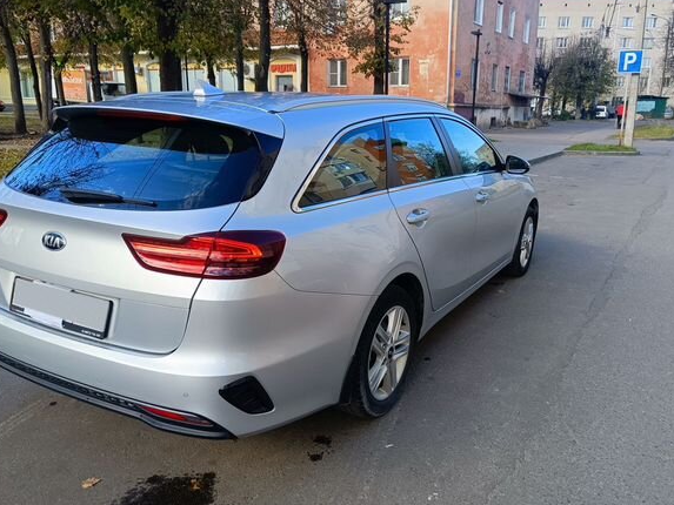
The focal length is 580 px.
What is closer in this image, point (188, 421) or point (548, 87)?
point (188, 421)

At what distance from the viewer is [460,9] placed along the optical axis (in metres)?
29.0

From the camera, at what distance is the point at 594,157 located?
18.6 meters

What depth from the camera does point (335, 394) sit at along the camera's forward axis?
9.07 ft

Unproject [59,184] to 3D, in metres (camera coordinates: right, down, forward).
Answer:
(-1.26, -0.31, 2.72)

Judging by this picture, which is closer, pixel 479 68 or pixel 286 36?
pixel 286 36

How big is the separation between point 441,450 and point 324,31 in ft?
61.0

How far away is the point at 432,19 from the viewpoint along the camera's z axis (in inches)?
1155

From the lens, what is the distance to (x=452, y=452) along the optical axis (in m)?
2.88

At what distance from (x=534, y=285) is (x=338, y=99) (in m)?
3.11

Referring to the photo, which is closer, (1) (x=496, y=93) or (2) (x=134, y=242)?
(2) (x=134, y=242)

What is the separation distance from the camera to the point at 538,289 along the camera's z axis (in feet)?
17.6

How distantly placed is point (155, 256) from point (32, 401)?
1742mm

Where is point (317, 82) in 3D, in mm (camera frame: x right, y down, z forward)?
(-1126, -9824, 33683)

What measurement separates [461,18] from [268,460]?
3020cm

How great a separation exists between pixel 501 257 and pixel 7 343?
144 inches

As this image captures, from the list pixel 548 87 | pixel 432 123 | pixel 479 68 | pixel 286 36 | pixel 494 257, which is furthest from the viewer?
pixel 548 87

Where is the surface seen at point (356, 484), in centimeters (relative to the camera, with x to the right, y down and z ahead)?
(9, 106, 267)

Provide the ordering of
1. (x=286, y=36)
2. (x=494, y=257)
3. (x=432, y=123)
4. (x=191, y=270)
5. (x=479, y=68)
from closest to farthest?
(x=191, y=270) < (x=432, y=123) < (x=494, y=257) < (x=286, y=36) < (x=479, y=68)

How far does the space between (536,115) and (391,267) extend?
161 ft

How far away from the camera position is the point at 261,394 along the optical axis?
2.40m

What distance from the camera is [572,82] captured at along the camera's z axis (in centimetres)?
5724

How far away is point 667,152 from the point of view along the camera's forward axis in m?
20.6
